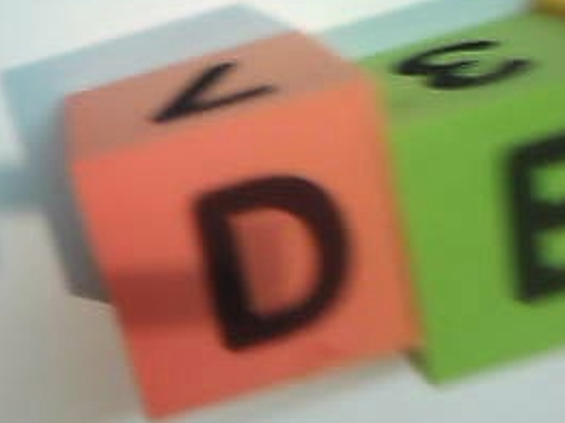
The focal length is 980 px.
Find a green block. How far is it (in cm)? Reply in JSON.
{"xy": [529, 121], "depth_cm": 16.0}
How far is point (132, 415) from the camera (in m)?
0.23
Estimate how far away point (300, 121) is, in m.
0.15
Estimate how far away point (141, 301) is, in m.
0.16
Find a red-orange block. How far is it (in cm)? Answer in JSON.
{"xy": [227, 167], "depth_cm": 15.5}
